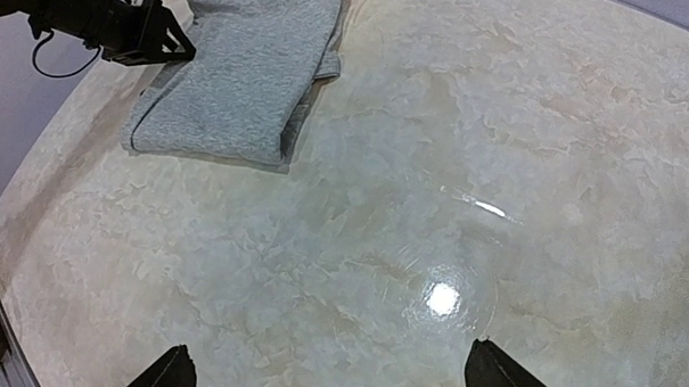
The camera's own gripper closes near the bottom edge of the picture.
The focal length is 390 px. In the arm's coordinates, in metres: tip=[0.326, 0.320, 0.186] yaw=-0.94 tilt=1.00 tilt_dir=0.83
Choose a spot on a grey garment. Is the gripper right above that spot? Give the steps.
Grey garment: at (264, 34)
Where the gripper would land: (406, 372)
Offset right in the image ~ -0.124 m
Offset up in the image ~ 0.363 m
Image right, in the arm's axes = (cos(yaw), sin(yaw)) = (cos(-0.94), sin(-0.94)) = (0.590, -0.808)
Image up, in the arm's axes = (-sin(yaw), cos(yaw)) = (0.808, 0.590)
Move = offset right * image right + offset up * image up = -0.124 * (0.590, -0.808) + 0.363 * (0.808, 0.590) = (0.220, 0.314) m
Goal = tip + move = (0.326, 0.320) + (0.220, 0.314) = (0.546, 0.634) m
Length of the move = sqrt(0.220**2 + 0.314**2) = 0.383 m
Lined up (within 0.02 m)? 0.383 >= 0.02, so no
